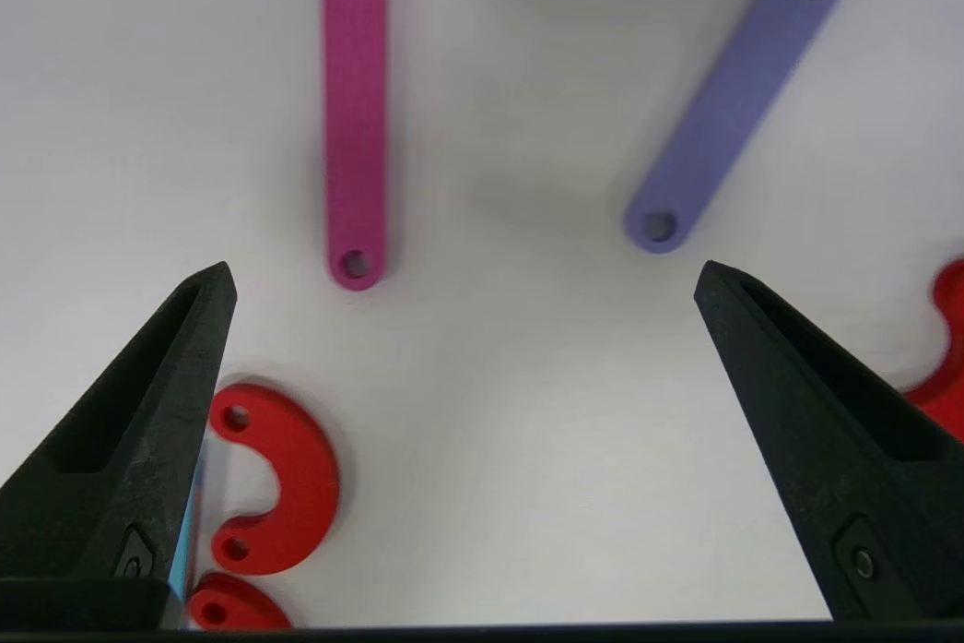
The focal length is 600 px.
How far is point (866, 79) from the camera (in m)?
0.164
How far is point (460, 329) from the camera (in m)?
0.191
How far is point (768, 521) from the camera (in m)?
0.194
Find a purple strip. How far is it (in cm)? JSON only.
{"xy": [732, 108], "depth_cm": 16.3}
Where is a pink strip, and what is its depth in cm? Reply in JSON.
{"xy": [356, 135], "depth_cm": 17.5}
